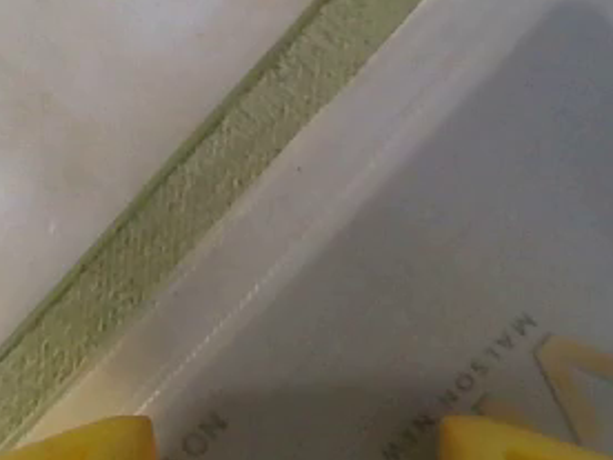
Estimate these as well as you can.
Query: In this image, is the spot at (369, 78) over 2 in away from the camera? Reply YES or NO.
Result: YES
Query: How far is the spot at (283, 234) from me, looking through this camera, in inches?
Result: 3.5
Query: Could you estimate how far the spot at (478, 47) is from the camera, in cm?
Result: 8.6
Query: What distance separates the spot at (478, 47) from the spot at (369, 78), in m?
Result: 0.011
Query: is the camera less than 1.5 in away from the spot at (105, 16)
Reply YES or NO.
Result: NO
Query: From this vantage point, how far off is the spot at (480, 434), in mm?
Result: 87
